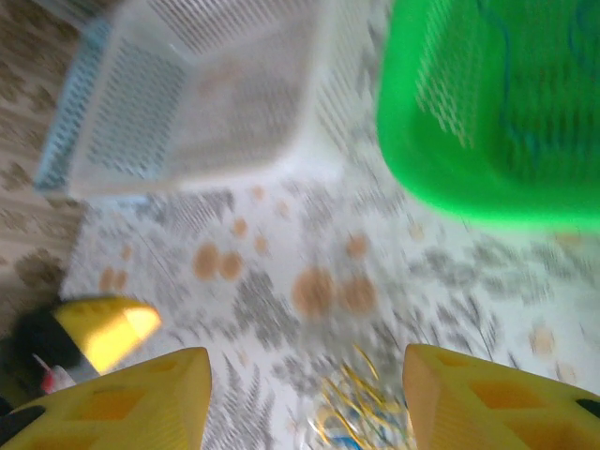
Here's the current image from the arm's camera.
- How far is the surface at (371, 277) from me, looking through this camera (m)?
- 0.275 meters.
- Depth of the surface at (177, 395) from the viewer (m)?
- 0.072 meters.
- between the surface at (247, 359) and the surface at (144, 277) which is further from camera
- The surface at (144, 277).
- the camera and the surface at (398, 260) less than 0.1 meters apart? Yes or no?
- No.
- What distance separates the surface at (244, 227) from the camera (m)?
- 0.373 meters.
